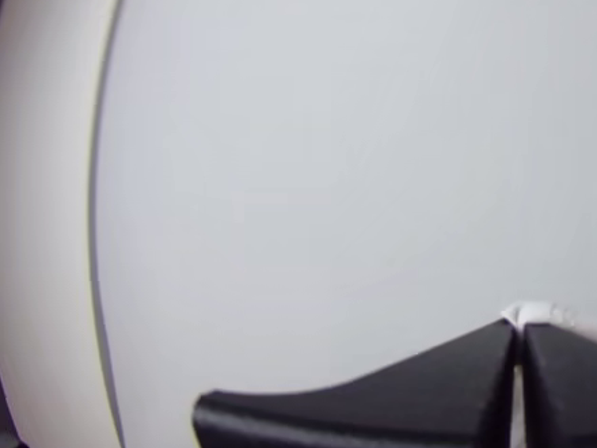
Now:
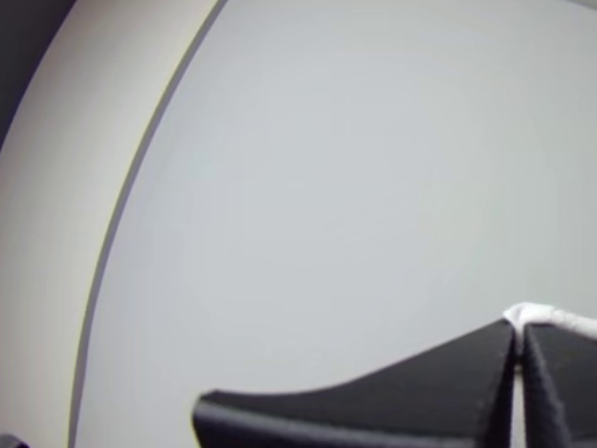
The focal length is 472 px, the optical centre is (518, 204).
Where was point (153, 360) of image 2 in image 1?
[166, 321]
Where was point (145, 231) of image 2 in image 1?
[125, 182]
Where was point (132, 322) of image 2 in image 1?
[135, 287]
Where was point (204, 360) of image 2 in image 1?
[215, 305]
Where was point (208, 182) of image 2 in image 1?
[174, 103]
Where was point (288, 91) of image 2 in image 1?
out of view
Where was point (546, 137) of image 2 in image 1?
out of view
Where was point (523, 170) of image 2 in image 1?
out of view
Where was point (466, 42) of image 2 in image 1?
out of view
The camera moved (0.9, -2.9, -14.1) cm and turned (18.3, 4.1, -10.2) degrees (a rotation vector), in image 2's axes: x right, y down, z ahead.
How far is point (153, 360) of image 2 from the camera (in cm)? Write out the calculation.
Same point in image 1: (166, 321)
Lens distortion: too large to triangulate
Depth ≈ 58.1 cm
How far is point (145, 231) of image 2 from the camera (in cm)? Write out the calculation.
Same point in image 1: (125, 182)
Lens distortion: too large to triangulate
Depth ≈ 64.7 cm
